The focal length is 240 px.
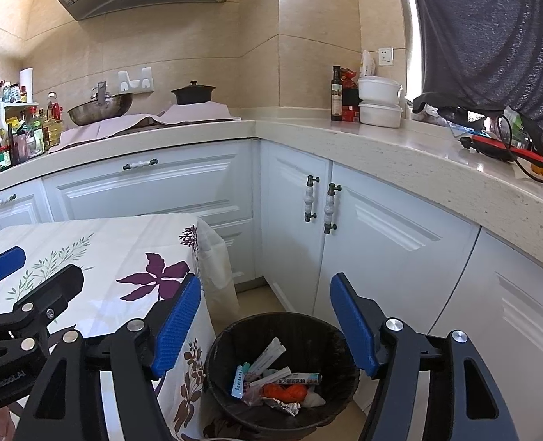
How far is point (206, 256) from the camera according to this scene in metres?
0.551

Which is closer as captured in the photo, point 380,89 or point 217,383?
point 217,383

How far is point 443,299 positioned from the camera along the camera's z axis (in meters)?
0.293

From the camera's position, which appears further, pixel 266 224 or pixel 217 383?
pixel 266 224

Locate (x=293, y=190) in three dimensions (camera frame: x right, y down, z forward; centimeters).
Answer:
(6.2, -8.5, 67.7)

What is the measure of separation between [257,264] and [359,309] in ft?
3.254

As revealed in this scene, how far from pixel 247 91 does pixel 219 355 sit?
3.817 ft

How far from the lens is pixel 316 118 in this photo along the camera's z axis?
0.939 meters

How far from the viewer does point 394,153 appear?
31.1 cm

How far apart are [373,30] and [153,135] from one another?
1.041 m

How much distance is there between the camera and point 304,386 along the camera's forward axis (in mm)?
400

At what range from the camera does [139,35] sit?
32.95 inches

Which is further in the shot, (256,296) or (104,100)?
(256,296)

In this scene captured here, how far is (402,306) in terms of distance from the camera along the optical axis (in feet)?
1.233

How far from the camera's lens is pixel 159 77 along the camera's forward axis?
0.998m

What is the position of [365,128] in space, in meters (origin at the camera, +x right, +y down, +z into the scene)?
(0.291, -0.282, 0.668)

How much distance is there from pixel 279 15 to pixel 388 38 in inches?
18.69

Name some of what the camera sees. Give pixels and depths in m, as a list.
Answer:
- trash (276, 389): 0.406 m
- bin (226, 339): 0.427 m
